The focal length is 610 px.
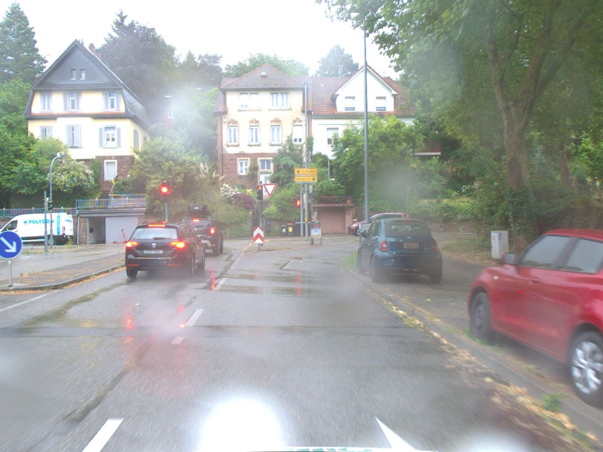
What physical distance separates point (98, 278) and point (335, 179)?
39.8 metres

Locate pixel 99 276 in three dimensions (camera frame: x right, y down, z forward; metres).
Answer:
(-5.49, 1.31, 16.43)

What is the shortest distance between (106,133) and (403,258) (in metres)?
50.2

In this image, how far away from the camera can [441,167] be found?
55.6 meters

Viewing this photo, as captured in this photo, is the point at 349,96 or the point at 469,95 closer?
the point at 469,95

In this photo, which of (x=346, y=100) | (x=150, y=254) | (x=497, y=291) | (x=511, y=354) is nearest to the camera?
(x=511, y=354)

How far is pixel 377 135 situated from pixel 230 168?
49.6 feet

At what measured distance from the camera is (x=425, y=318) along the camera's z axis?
952 centimetres

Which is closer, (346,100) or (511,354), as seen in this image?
(511,354)

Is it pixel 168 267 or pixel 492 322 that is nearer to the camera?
pixel 492 322

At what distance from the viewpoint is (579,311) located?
5473 millimetres

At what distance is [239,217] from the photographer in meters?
51.4

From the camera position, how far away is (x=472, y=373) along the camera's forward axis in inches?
246

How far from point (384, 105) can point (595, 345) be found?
2226 inches

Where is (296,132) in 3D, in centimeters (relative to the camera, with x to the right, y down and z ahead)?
(-49, -875, 5959)

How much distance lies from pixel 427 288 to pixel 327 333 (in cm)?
555

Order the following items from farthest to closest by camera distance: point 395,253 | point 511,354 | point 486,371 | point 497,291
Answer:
point 395,253
point 497,291
point 511,354
point 486,371

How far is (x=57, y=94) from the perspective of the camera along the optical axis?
58.4 metres

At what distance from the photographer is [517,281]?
6806 mm

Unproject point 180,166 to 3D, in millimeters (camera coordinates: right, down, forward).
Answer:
(-10189, -4793, 51038)

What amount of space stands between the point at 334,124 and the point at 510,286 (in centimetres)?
5354

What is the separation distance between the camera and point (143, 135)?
64.3 m

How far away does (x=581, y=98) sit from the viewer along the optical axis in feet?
79.2
